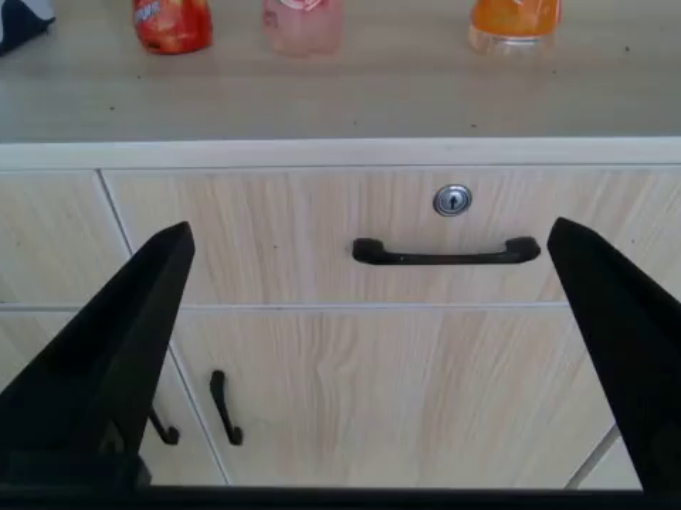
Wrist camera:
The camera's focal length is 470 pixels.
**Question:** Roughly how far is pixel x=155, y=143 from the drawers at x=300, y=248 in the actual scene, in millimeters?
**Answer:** around 118 millimeters

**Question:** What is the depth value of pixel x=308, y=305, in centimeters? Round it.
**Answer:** around 38 centimeters

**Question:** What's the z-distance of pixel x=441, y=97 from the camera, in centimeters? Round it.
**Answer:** around 33 centimeters

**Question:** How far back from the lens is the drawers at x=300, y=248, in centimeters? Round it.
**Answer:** around 33 centimeters

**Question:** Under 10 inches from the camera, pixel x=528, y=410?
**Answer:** no

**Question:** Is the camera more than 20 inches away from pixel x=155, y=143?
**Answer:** no

